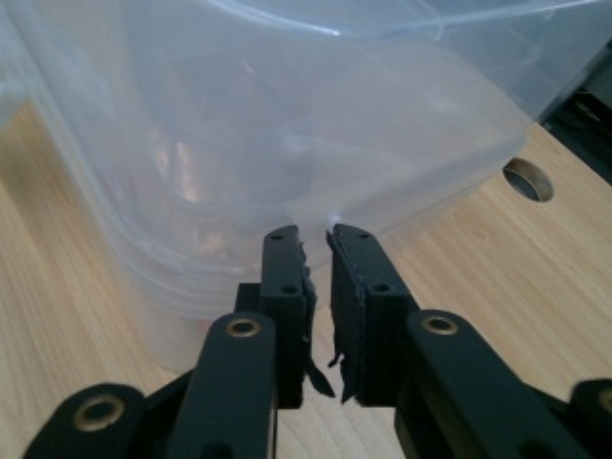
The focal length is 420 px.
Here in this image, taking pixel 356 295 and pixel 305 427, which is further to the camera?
pixel 305 427

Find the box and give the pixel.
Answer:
(259,115)

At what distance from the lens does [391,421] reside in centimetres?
21.8

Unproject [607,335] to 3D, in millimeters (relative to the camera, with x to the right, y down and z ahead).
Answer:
(205, 73, 296)

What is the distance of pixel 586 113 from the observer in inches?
72.74

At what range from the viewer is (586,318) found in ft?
0.981

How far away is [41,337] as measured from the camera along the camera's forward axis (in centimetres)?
18.8

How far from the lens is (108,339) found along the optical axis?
0.647 feet

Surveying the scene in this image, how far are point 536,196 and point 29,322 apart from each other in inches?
14.99

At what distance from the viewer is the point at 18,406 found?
0.562 feet

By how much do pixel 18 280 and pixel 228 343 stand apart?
0.189 meters

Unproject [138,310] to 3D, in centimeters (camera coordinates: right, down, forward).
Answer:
(-8.2, 4.0, 19.9)

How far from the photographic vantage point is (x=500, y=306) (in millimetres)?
282

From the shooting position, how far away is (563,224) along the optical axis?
35.0 centimetres

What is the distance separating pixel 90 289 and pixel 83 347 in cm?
3.0

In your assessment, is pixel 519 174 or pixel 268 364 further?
pixel 519 174

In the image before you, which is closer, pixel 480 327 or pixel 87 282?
pixel 87 282

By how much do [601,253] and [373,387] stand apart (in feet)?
1.130
